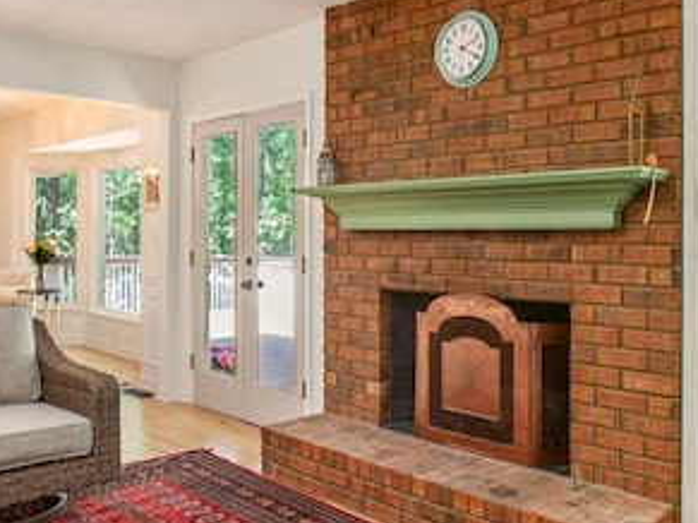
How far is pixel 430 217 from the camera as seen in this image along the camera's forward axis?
3556mm

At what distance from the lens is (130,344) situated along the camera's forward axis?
24.4 ft

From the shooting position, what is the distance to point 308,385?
14.8 feet

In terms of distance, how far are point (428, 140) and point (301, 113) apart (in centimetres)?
110

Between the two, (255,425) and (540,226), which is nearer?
(540,226)

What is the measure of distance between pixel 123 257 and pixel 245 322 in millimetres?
3300

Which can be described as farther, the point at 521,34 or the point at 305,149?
the point at 305,149

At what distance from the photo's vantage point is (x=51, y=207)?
8.55m

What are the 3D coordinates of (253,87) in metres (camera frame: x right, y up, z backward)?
(-0.62, 1.12, -4.80)

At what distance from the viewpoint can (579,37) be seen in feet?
10.0

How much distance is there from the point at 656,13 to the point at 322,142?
198 cm

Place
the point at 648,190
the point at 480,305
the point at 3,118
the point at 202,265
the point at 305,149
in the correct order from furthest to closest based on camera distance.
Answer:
1. the point at 3,118
2. the point at 202,265
3. the point at 305,149
4. the point at 480,305
5. the point at 648,190

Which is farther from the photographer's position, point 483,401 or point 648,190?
point 483,401

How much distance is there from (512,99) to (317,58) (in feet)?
4.77

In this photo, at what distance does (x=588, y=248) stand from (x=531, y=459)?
926 millimetres

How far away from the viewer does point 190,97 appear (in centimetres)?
536

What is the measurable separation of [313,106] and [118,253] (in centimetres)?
418

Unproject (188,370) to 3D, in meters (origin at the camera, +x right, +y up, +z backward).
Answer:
(-1.16, -0.78, -5.48)

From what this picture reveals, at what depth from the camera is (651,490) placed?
9.49 ft

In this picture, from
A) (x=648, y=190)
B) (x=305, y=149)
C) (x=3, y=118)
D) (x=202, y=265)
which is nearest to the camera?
(x=648, y=190)

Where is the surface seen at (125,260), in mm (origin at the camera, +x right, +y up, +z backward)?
(-2296, 22, -7732)

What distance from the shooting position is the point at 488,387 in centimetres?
340

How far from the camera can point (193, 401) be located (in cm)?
540
